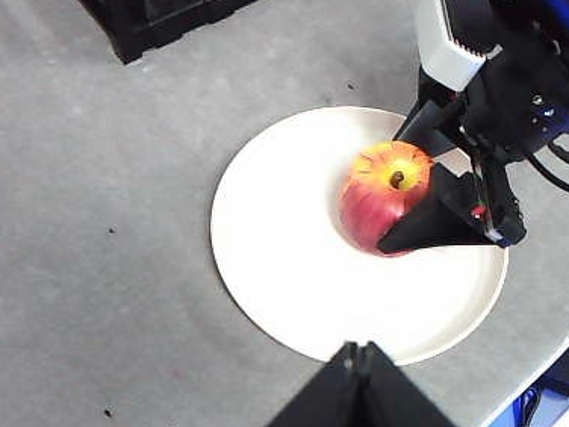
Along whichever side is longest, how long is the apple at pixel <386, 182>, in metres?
approximately 0.075 m
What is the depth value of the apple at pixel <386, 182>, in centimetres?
approximately 43.7 cm
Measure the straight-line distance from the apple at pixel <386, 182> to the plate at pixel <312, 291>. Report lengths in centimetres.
approximately 8.7 cm
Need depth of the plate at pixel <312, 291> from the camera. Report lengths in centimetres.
approximately 45.1 cm
